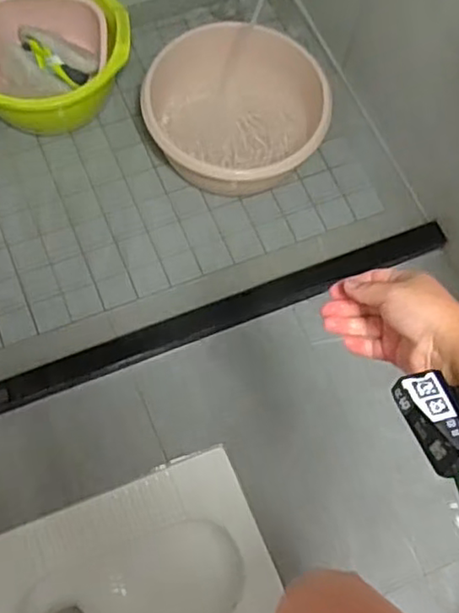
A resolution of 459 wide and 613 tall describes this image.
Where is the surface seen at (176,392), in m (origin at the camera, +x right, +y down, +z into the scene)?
(-0.114, 0.186, 1.361)

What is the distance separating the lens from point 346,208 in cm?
156.8

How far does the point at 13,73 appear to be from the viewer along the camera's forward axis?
5.200 ft

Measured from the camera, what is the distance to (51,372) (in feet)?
4.467

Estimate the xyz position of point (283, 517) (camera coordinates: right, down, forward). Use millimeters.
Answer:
(113, 435, 1280)

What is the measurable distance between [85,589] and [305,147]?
112.8 cm

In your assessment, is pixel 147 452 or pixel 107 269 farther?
pixel 107 269

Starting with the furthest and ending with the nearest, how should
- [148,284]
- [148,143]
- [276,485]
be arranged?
1. [148,143]
2. [148,284]
3. [276,485]

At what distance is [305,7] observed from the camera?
1.775 metres

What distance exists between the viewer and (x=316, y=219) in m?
1.561

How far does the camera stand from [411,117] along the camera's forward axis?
150.2 centimetres

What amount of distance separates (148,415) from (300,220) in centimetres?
59.1

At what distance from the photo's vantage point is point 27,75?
158.8 cm

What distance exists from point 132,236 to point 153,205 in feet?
0.316

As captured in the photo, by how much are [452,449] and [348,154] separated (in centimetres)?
129.9

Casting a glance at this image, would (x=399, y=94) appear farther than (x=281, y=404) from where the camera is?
Yes

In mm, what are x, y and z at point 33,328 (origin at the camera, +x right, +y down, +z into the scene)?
(-431, 48, 1386)

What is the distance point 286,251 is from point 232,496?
0.579 meters

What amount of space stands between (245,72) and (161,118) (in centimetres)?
23.2

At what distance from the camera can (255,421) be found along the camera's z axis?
1.348m

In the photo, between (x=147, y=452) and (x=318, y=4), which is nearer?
(x=147, y=452)

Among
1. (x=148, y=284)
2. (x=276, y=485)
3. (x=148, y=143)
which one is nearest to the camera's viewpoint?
(x=276, y=485)

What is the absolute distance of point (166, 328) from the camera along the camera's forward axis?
141.1 centimetres
